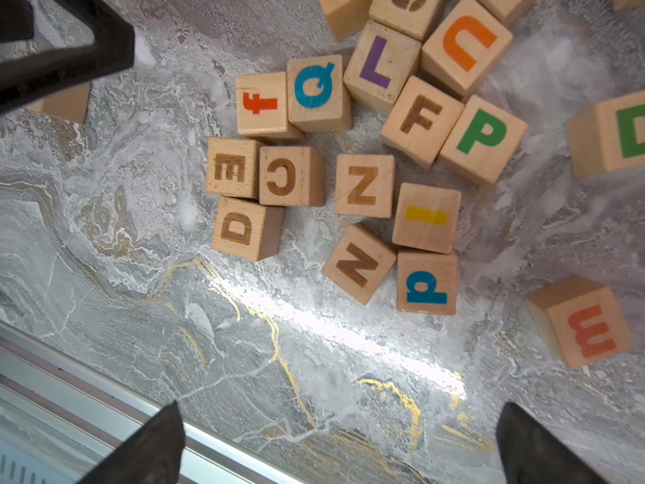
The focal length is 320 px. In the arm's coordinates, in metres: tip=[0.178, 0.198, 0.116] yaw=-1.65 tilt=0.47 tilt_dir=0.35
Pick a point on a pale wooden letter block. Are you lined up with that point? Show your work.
Pale wooden letter block: pixel (425, 114)
Where the gripper would land: (372, 320)
Offset right in the image ≈ 0.028 m
Offset up in the image ≈ 0.106 m
Image right, in the arm's axes = (cos(yaw), sin(yaw)) = (cos(-1.65), sin(-1.65)) = (-0.079, -0.997)
Image up, in the arm's axes = (-sin(yaw), cos(yaw)) = (0.997, -0.079)
Move = offset right × image right + offset up × image up = 0.028 × (-0.079, -0.997) + 0.106 × (0.997, -0.079) = (0.103, -0.036) m
New position = tip + move = (0.178, 0.198) + (0.103, -0.036) = (0.281, 0.162) m
Distance to move = √(0.103² + (-0.036)²) = 0.109 m
Lined up (within 0.02 m)? 0.109 ≥ 0.02, so no
